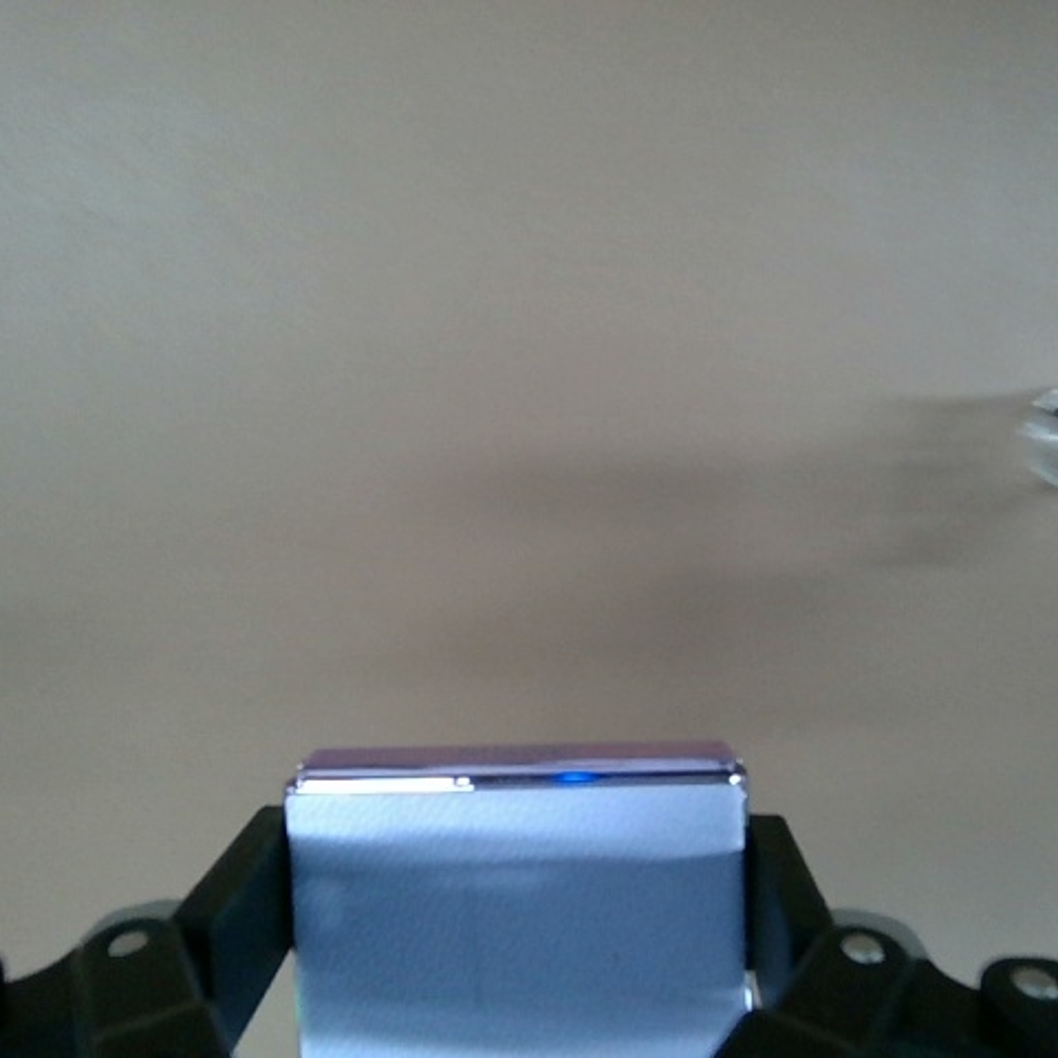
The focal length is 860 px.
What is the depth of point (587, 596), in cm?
48.6
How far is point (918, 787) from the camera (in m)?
0.557
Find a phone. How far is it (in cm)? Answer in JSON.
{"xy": [501, 898], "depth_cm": 13.3}
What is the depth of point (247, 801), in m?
0.481
